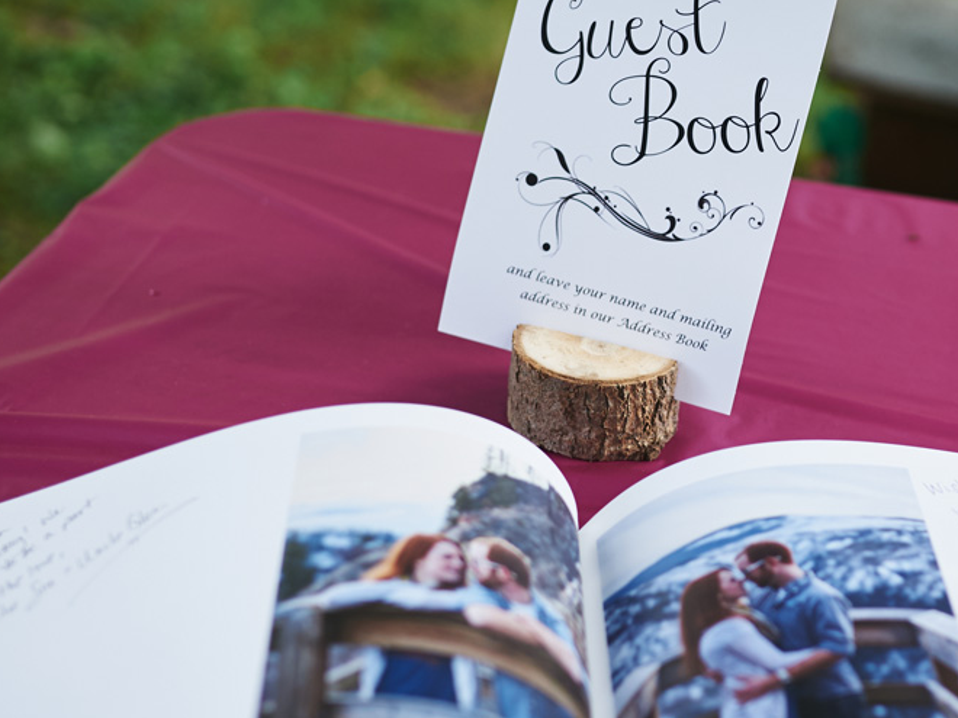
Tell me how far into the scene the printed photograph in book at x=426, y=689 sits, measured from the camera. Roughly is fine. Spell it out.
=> fifty-three centimetres
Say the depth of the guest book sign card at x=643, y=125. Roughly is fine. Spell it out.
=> seventy-two centimetres
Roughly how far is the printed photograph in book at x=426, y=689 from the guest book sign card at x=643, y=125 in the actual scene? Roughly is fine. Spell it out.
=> twenty-seven centimetres
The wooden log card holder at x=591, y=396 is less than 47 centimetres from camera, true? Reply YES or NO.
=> NO
